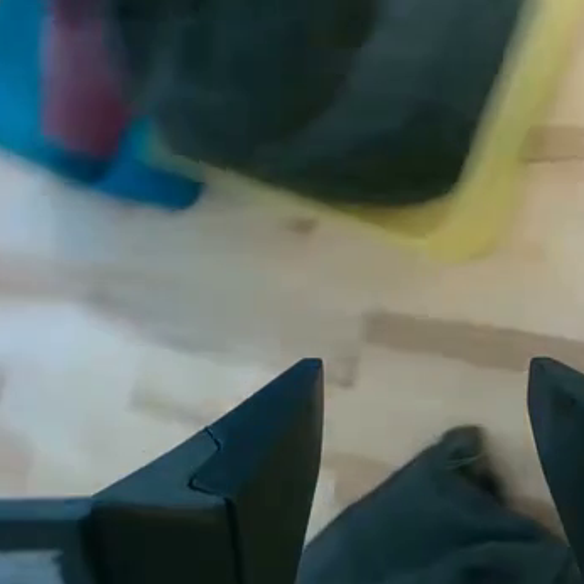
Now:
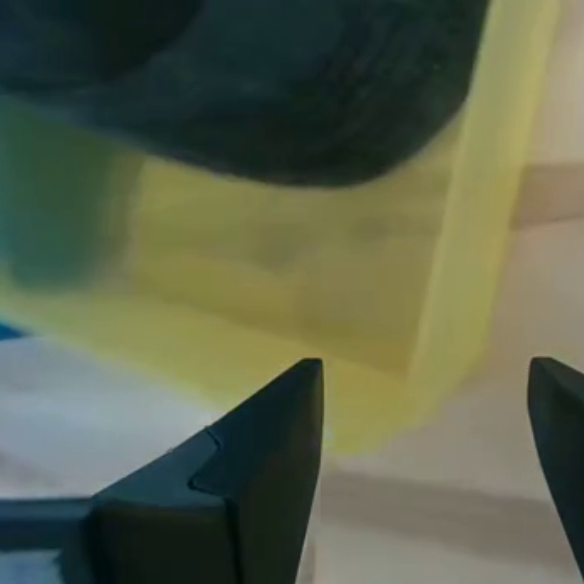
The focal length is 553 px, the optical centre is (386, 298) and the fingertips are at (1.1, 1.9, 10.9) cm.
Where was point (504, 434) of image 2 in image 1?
[501, 289]
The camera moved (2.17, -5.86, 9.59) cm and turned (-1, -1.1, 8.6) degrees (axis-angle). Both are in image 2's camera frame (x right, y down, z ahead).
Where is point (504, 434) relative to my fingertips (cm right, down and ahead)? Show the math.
In image 1: (501, 289)
Lens distortion: small
Without the rotation = (501, 289) rotated by (1, 1.1, -8.6) degrees = (509, 261)
Shift in y = 261 - 434 = -173 px
Pixels from centre = 261 - 298 = -37 px
Depth = (focal length * move down - pixels from centre * move ahead) / shift = (553 * (-5.86) - (-37) * 9.59) / (-173) = (-3240.58 - (-354.83)) / (-173) = -2885.75 / (-173) = 16.7 cm
Right of the camera = (x - centre x) * depth / focal length = (504 - 386) * 16.7 / 553 = 3.6 cm
Down from the camera = (y - centre y) * depth / focal length = (434 - 298) * 16.7 / 553 = 4.1 cm
Offset = (right, down, depth) - fingertips = (3.6, 4.1, 16.7) - (1.1, 1.9, 10.9) = (2.5, 2.2, 5.8) cm
If I closed now, would that point be between the fingertips? no
